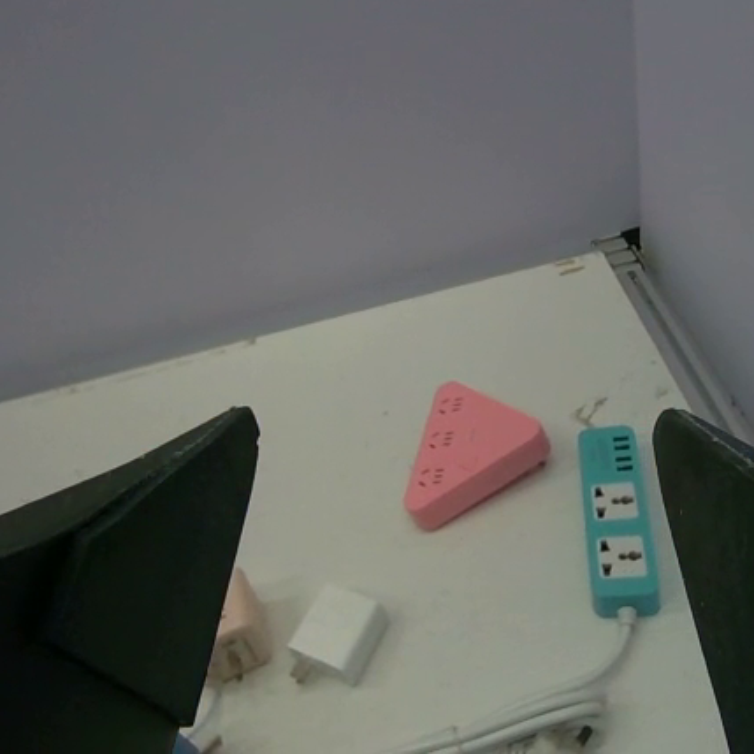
I'm aiming for the beige cube socket: left or right from here? Left, as far as I can tell.
Moving forward 17 cm along where it's aimed, does the hand stay short of the beige cube socket? no
